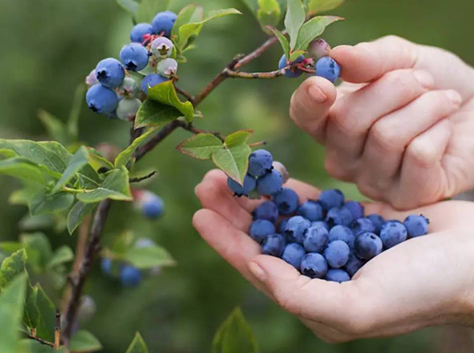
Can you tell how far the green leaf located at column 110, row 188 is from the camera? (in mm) 399 mm
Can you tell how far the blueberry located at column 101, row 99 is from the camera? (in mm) 448 mm
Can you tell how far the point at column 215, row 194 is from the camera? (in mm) 526 mm
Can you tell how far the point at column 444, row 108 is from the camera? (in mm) 531 mm
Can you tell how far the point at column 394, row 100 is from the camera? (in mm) 523 mm
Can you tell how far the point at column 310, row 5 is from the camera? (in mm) 470 mm
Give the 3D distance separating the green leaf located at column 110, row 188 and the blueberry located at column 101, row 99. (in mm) 66 mm
